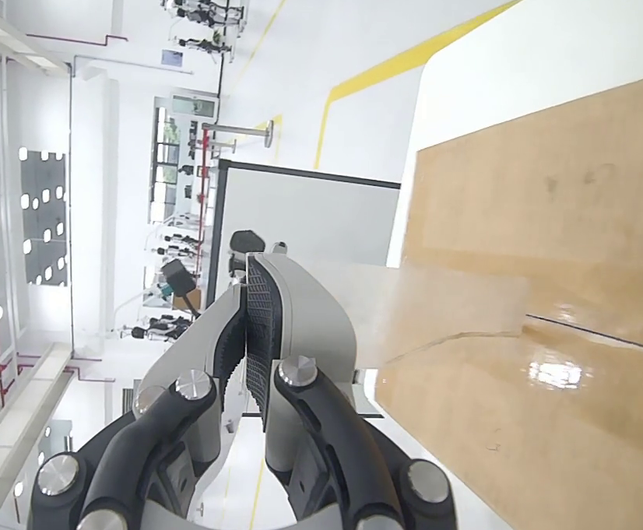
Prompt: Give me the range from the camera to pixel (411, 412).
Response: 33.2 cm

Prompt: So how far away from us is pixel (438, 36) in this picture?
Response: 163.6 cm

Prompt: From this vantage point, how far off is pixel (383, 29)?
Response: 207.0 cm

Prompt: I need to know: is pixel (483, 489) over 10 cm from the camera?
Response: yes

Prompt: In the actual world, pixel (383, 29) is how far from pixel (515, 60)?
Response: 187.2 cm

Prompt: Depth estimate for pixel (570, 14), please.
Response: 42.2 cm

